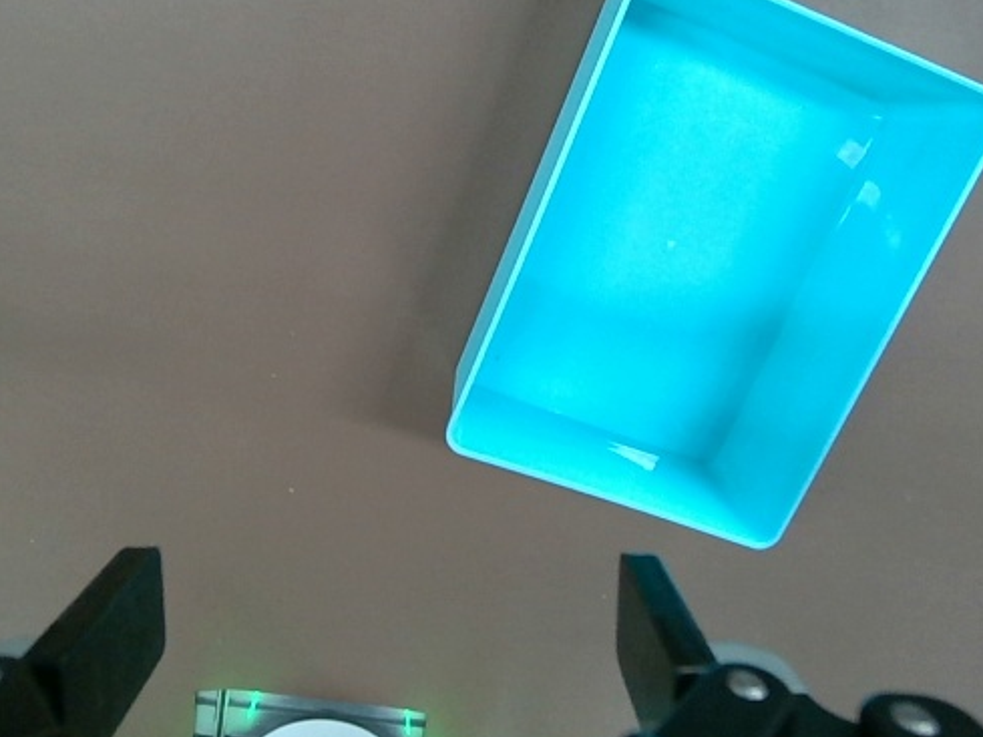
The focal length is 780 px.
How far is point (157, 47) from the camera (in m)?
0.516
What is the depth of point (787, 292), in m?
0.575
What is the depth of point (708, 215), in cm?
55.9
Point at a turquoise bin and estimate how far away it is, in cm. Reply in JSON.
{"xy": [754, 179], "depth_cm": 55.3}
